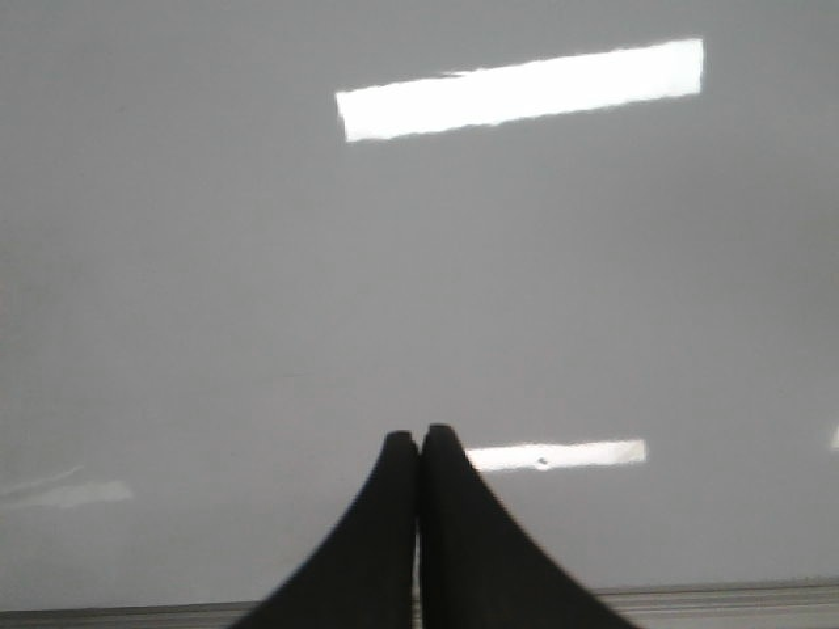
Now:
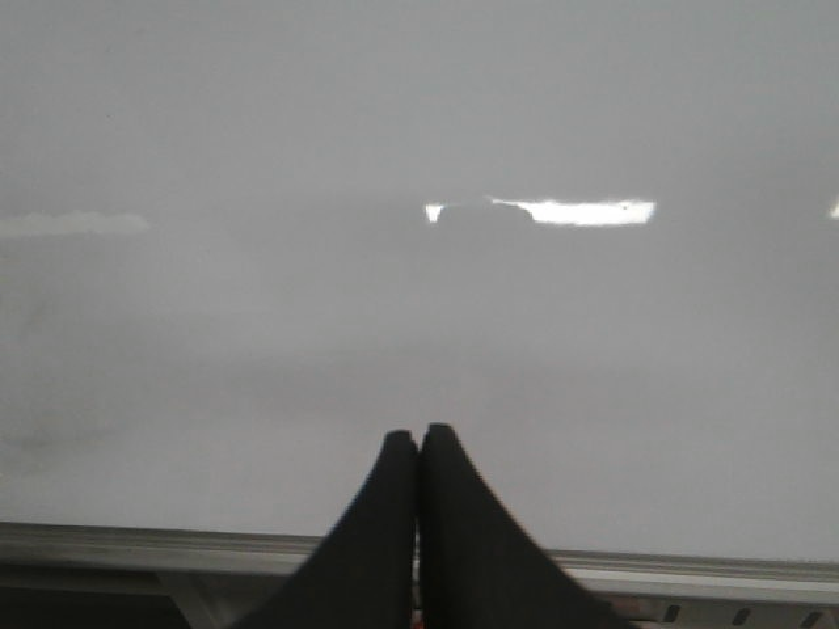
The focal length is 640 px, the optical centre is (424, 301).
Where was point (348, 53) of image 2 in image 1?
[307, 110]
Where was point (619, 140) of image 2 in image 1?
[545, 157]
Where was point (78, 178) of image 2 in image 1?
[57, 230]
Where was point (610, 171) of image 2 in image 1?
[541, 182]
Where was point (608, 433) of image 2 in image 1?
[577, 435]
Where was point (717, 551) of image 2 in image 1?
[722, 570]
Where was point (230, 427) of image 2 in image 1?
[173, 467]
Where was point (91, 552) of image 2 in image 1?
out of view
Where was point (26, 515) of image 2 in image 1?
out of view
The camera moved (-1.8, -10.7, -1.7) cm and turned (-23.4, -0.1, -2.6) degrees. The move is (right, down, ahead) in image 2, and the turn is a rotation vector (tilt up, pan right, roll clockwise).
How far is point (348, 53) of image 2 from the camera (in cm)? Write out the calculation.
In image 1: (307, 110)
Lens distortion: small
Without the rotation = (307, 110) rotated by (23.4, 0.1, 2.6) degrees = (297, -243)
Disparity in y = -243 - 53 = -296 px
Pixels from centre = -243 - 301 = -544 px
Depth = (focal length × move down - pixels from centre × move ahead) / disparity = (640 × (-10.7) - (-544) × (-1.7)) / (-296) = (-6848 - 924.8) / (-296) = -7772.8 / (-296) = 26.3 cm
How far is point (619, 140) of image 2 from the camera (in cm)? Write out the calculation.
In image 1: (545, 157)
Lens distortion: small
Without the rotation = (545, 157) rotated by (23.4, 0.1, 2.6) degrees = (586, -158)
Disparity in y = -158 - 140 = -298 px
Pixels from centre = -158 - 301 = -459 px
Depth = (focal length × move down - pixels from centre × move ahead) / disparity = (640 × (-10.7) - (-459) × (-1.7)) / (-298) = (-6848 - 780.3) / (-298) = -7628.3 / (-298) = 25.6 cm
